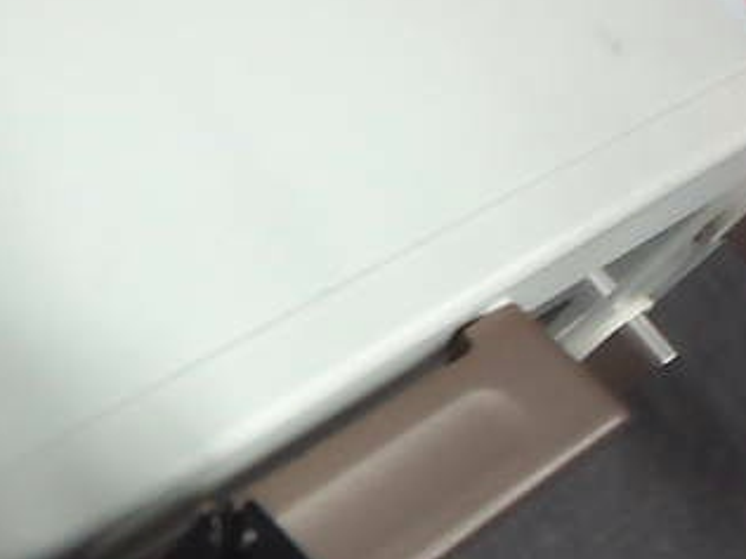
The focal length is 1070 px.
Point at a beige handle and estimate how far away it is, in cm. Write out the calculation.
Pixel: (463, 463)
Opposite edges: (392, 396), (486, 523)
Size in pixels = √((486 - 392)² + (523 - 396)²) = 158 px
True size ≈ 2.4 cm
Depth = focal length · true size / size in pixels = 1070 · 2.4 / 158 = 16.3 cm
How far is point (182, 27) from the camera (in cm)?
18.1
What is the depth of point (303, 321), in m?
0.158
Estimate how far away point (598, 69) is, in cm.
19.6
